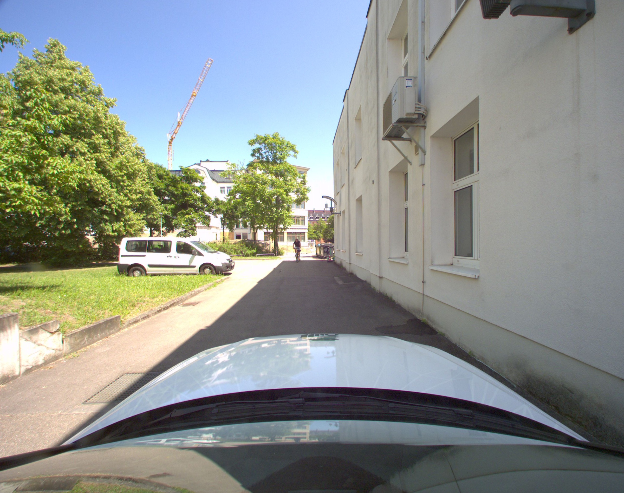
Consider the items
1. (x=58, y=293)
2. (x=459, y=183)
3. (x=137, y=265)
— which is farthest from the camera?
(x=137, y=265)

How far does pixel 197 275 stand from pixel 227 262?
5.34ft

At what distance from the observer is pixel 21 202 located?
14.3 feet

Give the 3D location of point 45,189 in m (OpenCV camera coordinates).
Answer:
(-5.22, -1.06, 4.50)

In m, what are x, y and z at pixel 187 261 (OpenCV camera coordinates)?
(-5.88, 0.75, 10.66)

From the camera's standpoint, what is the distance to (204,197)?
2649cm

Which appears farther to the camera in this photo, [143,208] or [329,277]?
[143,208]

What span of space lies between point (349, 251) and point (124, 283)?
345 inches

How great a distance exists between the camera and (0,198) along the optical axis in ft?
14.3

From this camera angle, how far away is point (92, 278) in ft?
30.3

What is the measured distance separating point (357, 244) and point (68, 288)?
9.12 meters

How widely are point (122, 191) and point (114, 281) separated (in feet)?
35.4

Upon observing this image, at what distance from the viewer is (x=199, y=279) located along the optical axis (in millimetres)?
9089

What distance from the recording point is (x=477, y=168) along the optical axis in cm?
293

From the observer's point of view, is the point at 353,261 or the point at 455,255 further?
the point at 353,261

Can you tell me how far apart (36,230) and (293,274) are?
16855mm

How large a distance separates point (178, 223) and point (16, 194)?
2165 cm

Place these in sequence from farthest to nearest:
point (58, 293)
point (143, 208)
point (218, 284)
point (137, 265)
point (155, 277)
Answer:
point (143, 208) → point (137, 265) → point (155, 277) → point (218, 284) → point (58, 293)

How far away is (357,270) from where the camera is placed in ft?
32.6

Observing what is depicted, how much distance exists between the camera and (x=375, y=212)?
6867mm

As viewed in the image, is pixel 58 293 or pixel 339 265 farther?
pixel 339 265

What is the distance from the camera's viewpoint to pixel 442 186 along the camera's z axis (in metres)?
4.21

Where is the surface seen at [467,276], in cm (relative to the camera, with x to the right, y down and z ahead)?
(200, 41, 309)
